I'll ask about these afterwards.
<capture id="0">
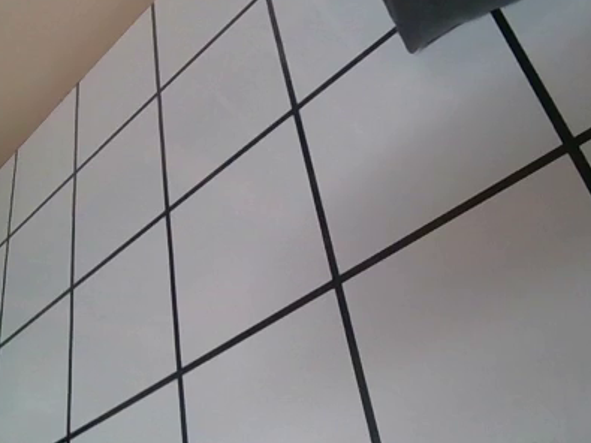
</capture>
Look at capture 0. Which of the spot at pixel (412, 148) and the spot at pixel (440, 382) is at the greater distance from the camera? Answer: The spot at pixel (412, 148)
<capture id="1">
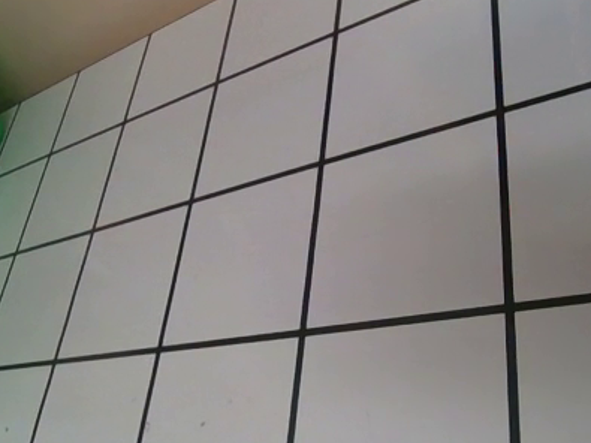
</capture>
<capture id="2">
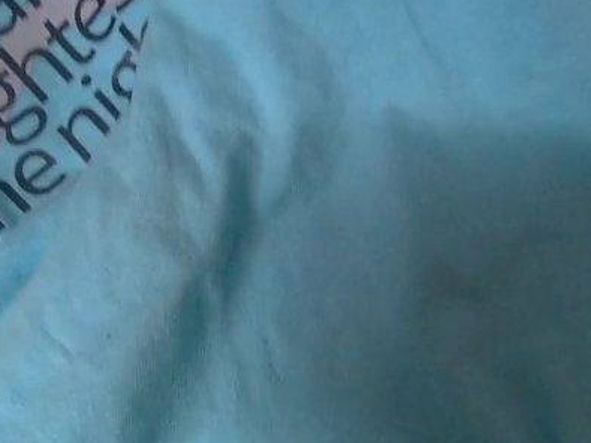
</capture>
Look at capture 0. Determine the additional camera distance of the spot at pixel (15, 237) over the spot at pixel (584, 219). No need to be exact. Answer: Approximately 12 inches
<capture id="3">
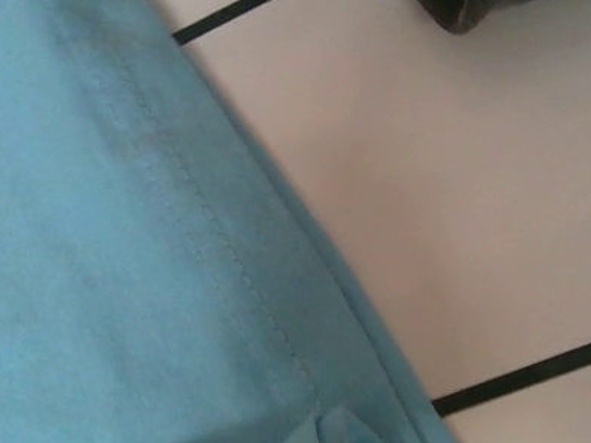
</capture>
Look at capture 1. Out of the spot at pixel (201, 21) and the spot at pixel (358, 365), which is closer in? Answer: The spot at pixel (358, 365)
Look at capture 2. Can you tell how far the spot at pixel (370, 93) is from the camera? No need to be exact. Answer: Approximately 6 inches
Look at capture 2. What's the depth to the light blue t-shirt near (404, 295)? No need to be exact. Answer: Approximately 5 inches
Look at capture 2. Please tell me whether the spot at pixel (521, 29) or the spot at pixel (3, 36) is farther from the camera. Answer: The spot at pixel (3, 36)
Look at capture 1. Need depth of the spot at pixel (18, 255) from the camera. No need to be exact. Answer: Approximately 19 inches
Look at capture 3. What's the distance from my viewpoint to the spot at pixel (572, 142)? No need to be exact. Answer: Approximately 5 inches
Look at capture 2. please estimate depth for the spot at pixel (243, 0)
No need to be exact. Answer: Approximately 6 inches
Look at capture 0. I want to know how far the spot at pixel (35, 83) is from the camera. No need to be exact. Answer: Approximately 20 inches
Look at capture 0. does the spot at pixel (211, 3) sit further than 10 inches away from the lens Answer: Yep
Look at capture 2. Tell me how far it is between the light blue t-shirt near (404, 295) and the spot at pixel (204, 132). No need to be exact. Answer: Approximately 2 inches
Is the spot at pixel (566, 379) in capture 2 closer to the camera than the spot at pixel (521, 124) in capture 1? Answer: Yep
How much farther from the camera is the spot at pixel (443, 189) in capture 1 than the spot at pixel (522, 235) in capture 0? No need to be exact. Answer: 3 inches
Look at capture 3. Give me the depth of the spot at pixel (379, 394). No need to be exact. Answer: Approximately 5 inches
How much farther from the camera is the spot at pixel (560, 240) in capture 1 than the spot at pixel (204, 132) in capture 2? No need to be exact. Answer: 4 inches
